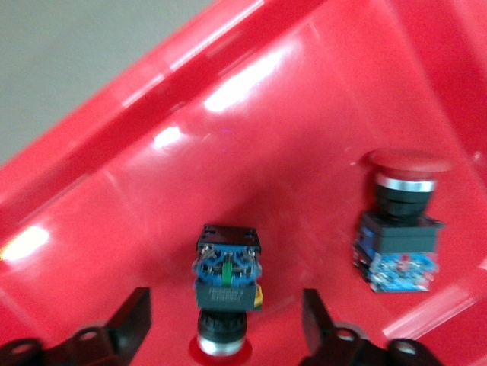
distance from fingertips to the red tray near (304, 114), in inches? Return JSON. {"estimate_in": 4.4}
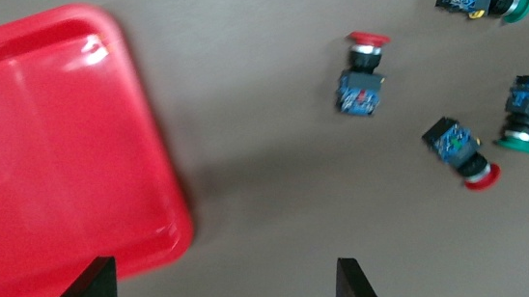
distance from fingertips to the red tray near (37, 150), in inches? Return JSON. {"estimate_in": 11.6}
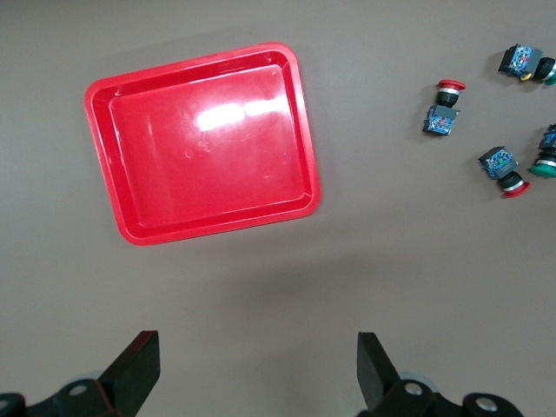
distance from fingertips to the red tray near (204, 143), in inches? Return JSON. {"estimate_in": 16.9}
